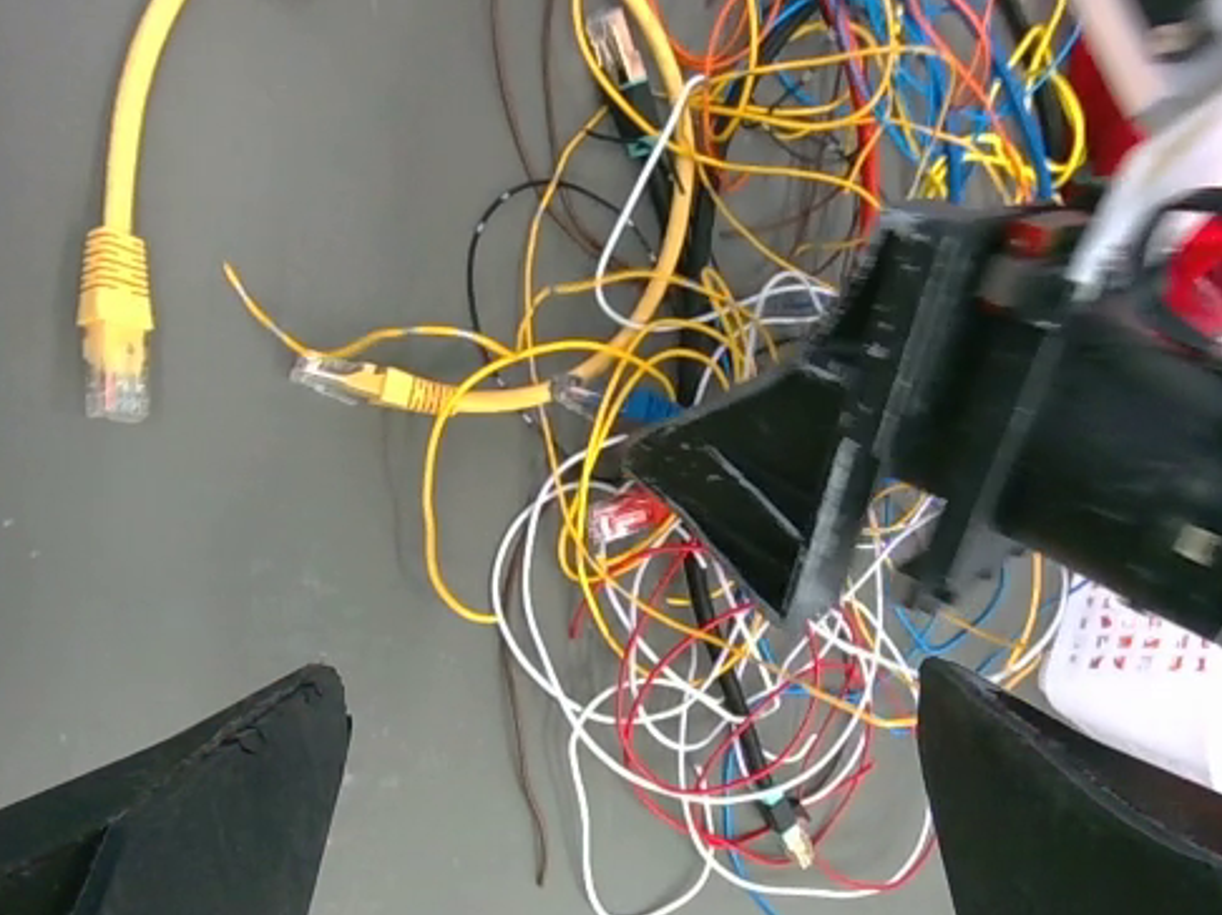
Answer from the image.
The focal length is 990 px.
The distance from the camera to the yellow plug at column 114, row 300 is 22 centimetres.
